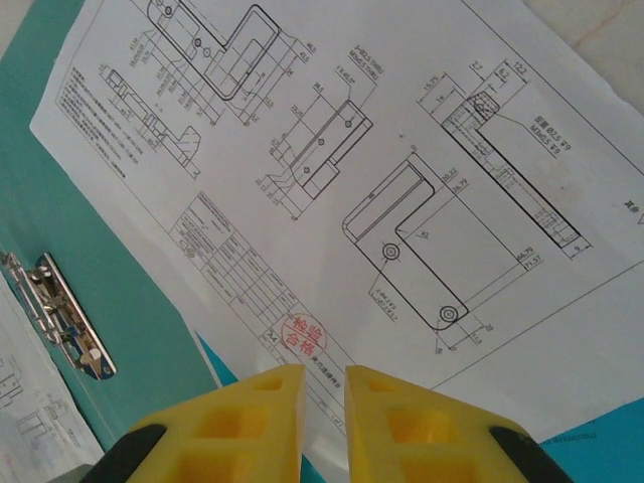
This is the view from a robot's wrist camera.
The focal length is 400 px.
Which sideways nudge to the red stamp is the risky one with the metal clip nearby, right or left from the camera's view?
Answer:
Left
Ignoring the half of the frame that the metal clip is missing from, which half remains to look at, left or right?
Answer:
Left
